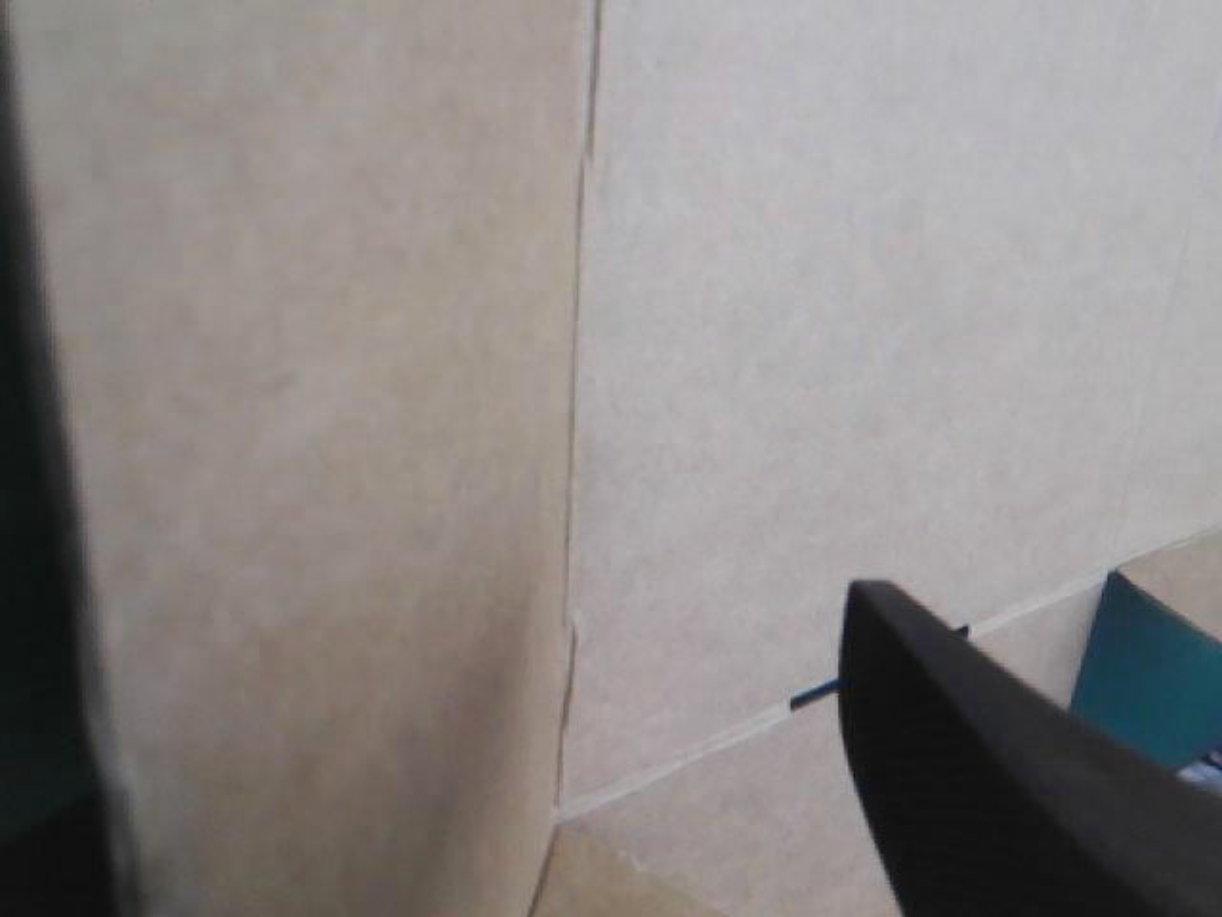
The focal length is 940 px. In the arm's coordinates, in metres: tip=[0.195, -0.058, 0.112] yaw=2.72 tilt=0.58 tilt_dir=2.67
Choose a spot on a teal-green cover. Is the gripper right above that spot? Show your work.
Teal-green cover: at (1127, 698)
Spot straight below the gripper: (470, 527)
Error right in the image ≈ 0.210 m
Error up in the image ≈ -0.126 m
Image right, in the arm's axes = (cos(yaw), sin(yaw)) = (cos(2.72), sin(2.72)) = (-0.912, 0.409)
Image up, in the arm's axes = (-sin(yaw), cos(yaw)) = (-0.409, -0.912)
Move = error right × image right + error up × image up = 0.210 × (-0.912, 0.409) + (-0.126) × (-0.409, -0.912) = (-0.140, 0.201) m
New position = tip + move = (0.195, -0.058) + (-0.140, 0.201) = (0.055, 0.143) m
Length of the move = √((-0.140)² + 0.201²) = 0.245 m
Lined up (within 0.02 m)? 0.245 ≥ 0.02, so no
